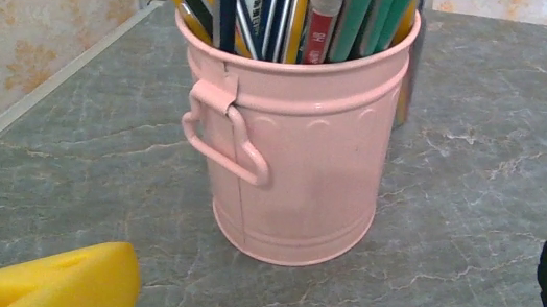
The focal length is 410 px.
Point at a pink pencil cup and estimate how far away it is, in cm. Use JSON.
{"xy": [293, 141], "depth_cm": 15.0}
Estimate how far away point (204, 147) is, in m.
0.166
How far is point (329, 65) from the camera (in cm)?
13.1
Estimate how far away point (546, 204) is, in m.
0.242
